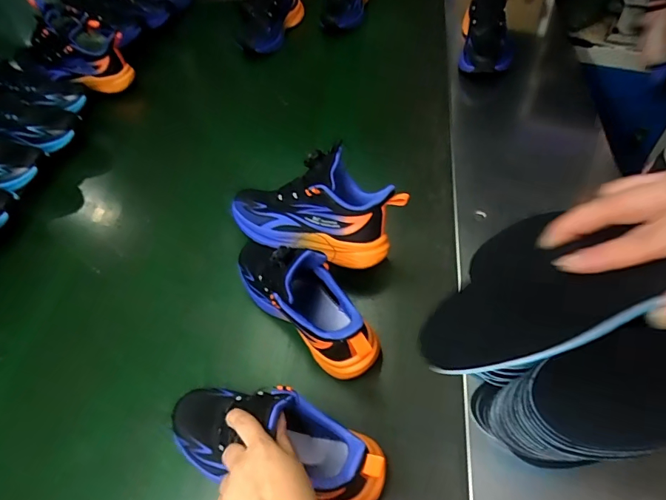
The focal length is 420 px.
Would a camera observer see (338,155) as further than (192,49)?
No

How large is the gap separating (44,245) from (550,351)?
0.86m

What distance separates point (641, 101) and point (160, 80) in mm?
1255

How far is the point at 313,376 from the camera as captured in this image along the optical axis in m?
0.57

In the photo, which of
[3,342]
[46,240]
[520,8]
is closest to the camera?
[3,342]

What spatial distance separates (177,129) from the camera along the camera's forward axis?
38.64 inches

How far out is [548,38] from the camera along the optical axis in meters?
1.11

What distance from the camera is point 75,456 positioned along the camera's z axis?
20.37 inches

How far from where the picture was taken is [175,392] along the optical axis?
54.2 centimetres

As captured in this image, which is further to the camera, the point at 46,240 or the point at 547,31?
the point at 547,31

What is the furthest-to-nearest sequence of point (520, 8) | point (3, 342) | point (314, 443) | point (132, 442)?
point (520, 8) > point (3, 342) > point (132, 442) > point (314, 443)

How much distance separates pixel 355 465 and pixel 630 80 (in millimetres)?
1246

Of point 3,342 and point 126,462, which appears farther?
point 3,342

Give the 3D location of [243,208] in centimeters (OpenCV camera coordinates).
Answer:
(-13.0, -6.0, 61.7)

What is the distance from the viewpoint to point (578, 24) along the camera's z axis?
1103 mm

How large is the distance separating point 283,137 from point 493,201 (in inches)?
18.29

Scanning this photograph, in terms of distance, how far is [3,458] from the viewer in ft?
1.73

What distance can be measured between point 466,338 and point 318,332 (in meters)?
0.23

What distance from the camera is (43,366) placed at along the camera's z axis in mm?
596

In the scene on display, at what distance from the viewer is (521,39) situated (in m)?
1.10

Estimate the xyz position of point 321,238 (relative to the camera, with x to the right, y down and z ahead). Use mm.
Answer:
(-15, -15, 569)

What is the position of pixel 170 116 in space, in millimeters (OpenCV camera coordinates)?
(-386, -317, 1008)

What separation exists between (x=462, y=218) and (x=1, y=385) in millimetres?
697
